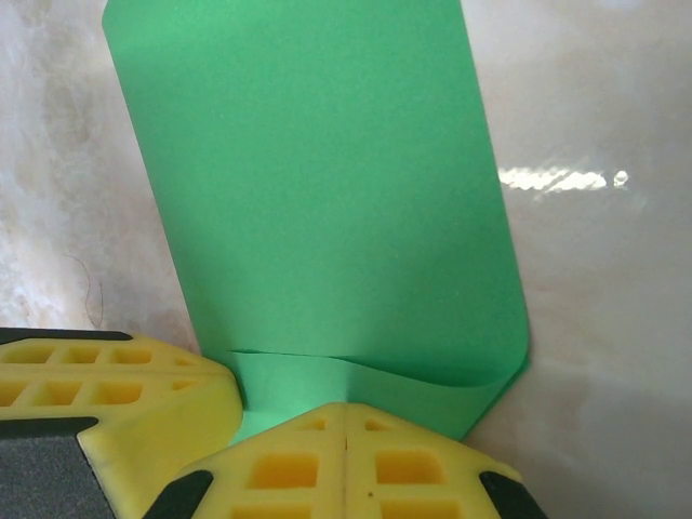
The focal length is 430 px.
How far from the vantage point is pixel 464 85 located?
0.210ft

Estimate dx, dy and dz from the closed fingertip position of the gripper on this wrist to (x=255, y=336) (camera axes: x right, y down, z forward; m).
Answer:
(-0.024, -0.017, 0.016)

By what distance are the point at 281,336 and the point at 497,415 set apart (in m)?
0.052

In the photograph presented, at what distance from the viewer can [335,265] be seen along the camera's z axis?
87 mm

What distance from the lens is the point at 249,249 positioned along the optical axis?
0.103 metres

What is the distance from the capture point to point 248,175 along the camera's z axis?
0.097m

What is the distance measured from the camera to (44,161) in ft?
0.552

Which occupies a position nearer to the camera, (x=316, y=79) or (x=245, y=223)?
(x=316, y=79)

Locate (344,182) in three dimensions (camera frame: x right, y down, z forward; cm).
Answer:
(0.0, -1.6, 8.1)

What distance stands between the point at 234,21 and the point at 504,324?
3.19 inches

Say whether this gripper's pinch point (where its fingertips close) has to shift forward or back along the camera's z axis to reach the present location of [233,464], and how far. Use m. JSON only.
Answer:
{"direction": "back", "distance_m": 0.028}

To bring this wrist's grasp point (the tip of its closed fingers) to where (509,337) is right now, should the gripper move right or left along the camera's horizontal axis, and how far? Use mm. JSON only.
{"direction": "right", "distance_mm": 26}

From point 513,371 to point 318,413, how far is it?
0.038 m

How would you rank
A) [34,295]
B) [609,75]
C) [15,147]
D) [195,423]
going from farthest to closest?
[34,295] > [15,147] > [195,423] > [609,75]

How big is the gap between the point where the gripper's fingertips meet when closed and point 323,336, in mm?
20

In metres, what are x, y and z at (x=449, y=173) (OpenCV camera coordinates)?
(0.017, -0.015, 0.069)

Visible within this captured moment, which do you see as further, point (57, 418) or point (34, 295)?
point (34, 295)

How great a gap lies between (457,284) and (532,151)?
0.024m

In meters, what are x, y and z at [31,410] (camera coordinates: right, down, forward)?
(-0.065, 0.030, 0.086)

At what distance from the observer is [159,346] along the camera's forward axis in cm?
12.4

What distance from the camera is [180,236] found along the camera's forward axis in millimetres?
120

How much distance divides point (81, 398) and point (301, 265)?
0.057m

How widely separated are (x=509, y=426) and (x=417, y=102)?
5.7 cm

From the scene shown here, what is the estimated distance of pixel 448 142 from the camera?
68 millimetres

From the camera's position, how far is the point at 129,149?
127 mm

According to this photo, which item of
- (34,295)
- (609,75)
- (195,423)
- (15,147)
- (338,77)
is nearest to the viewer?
(609,75)
